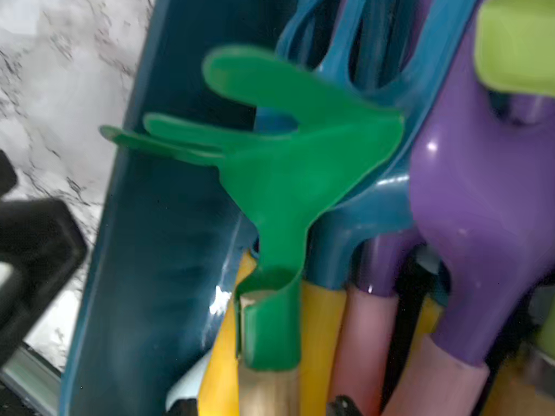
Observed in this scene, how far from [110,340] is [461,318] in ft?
0.372

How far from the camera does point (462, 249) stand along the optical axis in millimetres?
91

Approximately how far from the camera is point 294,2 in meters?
0.132

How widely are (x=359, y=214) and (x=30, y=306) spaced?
8.2cm

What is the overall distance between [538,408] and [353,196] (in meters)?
0.063

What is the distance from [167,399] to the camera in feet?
0.514

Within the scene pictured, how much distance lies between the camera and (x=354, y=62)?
11.0 cm

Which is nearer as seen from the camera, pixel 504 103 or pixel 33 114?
pixel 504 103

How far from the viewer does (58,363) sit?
23.1cm

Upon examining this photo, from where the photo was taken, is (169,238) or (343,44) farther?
(169,238)

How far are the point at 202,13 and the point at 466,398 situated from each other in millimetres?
124

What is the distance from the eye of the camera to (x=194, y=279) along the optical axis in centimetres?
15.1

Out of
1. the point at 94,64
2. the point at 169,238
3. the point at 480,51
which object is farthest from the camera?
the point at 94,64

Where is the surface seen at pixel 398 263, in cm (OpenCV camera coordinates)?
(3.5, 1.5, 10.9)

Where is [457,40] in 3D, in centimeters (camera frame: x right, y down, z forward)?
(3.9, -3.4, 8.3)

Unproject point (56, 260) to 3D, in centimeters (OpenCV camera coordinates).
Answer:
(-5.0, 1.1, 8.1)

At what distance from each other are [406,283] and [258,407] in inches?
2.28

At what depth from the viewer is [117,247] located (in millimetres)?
119

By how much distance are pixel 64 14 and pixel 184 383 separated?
8.69 inches

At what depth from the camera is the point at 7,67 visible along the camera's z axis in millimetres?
250

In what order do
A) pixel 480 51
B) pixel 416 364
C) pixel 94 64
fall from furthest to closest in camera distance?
pixel 94 64
pixel 416 364
pixel 480 51

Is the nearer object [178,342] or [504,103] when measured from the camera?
[504,103]

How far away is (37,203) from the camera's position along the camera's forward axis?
78 mm
